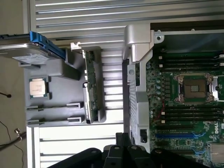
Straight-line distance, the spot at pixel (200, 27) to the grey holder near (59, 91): 33.4 cm.
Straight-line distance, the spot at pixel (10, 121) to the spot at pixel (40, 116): 121.4 cm.
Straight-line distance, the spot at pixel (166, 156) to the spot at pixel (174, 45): 26.4 cm.
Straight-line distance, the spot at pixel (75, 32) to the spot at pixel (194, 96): 36.3 cm.
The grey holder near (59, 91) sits 37.0 cm from the camera.
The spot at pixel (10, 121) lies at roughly 127.9 cm from the camera.
